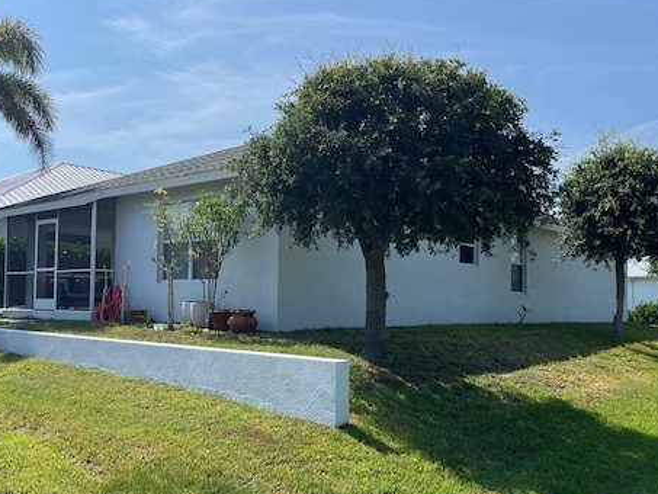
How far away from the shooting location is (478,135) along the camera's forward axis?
8.66 meters

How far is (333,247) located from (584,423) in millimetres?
5715

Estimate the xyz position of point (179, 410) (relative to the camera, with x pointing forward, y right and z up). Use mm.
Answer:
(7126, -1595, -1741)

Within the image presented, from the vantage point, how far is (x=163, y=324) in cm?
1264

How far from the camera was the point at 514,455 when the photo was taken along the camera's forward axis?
22.2ft

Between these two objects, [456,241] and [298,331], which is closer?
[456,241]

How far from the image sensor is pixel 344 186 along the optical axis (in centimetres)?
823

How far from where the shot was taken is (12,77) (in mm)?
16700

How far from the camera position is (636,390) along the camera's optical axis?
35.2ft

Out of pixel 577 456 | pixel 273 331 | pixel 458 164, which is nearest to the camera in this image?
pixel 577 456

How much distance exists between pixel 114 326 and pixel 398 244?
643 cm

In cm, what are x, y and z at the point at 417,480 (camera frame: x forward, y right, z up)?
(568, 75, -197)

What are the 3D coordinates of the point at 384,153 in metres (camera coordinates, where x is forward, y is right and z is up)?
(7.99, 0.64, 1.08)

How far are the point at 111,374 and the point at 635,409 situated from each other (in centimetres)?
719

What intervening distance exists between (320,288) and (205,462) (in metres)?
6.72

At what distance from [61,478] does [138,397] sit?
213 cm

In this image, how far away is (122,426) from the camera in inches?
266

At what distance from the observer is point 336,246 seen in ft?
41.3

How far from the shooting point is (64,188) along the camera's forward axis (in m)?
24.0

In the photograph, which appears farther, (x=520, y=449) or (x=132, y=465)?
(x=520, y=449)

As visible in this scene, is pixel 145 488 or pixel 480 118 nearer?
pixel 145 488

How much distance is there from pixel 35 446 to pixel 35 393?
2.19 meters

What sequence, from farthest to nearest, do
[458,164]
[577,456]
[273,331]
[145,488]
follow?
[273,331], [458,164], [577,456], [145,488]
